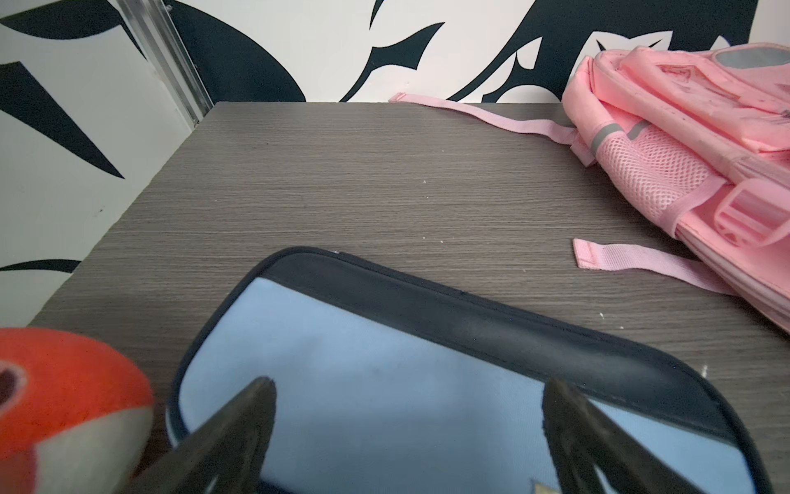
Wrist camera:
Q1. What is the two-direction offset between the gripper axis and the bag seen at <681, 119>?
A1. Just 22.5cm to the right and 6.7cm up.

Q2. vertical offset, wrist-cam image, gripper line to the grey reflective strip seen at <613, 127>
A2. About 6.0cm up.

Q3. Quick one: is the grey reflective strip seen at <613, 127> leftward of the tool tip?
A3. no

